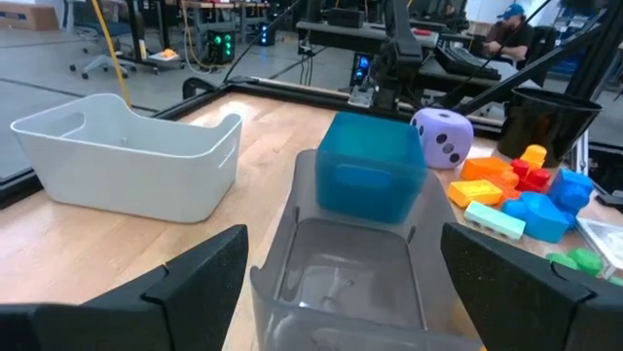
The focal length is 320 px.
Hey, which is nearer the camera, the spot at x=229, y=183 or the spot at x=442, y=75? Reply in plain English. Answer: The closer one is the spot at x=229, y=183.
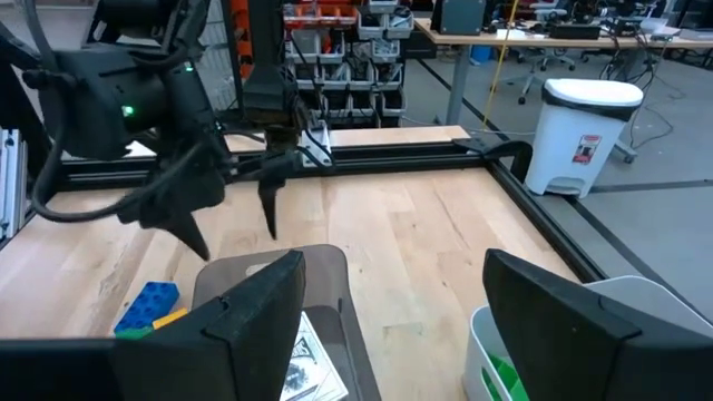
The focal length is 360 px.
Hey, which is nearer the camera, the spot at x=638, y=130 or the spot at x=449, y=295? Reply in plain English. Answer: The closer one is the spot at x=449, y=295.
